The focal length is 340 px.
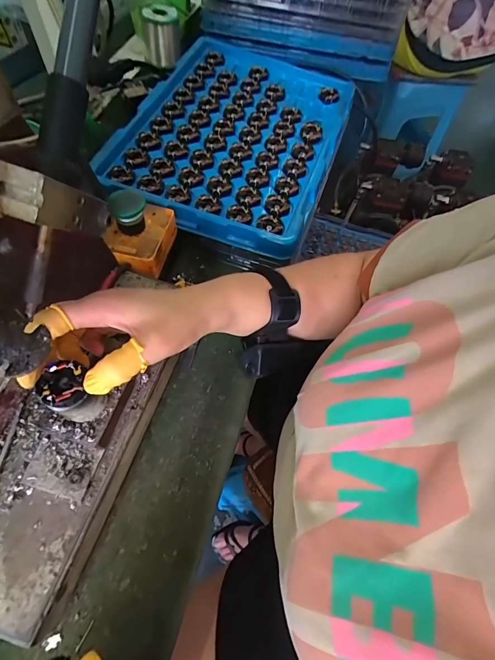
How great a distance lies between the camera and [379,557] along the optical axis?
0.21m

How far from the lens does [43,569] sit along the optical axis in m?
0.24

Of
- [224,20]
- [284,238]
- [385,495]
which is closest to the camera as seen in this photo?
[385,495]

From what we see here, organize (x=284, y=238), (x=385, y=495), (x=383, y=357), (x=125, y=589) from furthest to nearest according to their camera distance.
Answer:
(x=284, y=238), (x=125, y=589), (x=383, y=357), (x=385, y=495)

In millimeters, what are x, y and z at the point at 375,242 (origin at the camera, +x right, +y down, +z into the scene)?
(317, -216, 847)

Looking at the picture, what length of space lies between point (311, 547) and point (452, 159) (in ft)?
3.37

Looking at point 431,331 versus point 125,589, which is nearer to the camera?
point 431,331

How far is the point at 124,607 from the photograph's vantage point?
27.4cm

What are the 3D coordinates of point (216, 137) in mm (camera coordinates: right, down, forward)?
(-43, -269, 479)

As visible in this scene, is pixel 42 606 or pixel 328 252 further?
pixel 328 252

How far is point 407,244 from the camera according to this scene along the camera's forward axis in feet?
0.96

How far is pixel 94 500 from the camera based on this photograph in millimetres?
267

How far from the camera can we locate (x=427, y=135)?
4.872 feet

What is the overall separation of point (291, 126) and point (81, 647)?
0.63 metres

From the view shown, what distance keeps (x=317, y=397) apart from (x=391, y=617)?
140mm

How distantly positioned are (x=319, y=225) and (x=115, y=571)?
789 mm

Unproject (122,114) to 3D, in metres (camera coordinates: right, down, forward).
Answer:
(-0.204, -0.353, 0.560)

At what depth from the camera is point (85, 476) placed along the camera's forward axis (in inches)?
10.29

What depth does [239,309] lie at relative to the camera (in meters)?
0.29

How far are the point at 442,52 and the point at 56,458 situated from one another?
1540mm

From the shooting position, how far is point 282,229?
0.41 m

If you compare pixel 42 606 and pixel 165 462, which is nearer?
pixel 42 606

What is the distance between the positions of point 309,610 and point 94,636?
0.571 feet
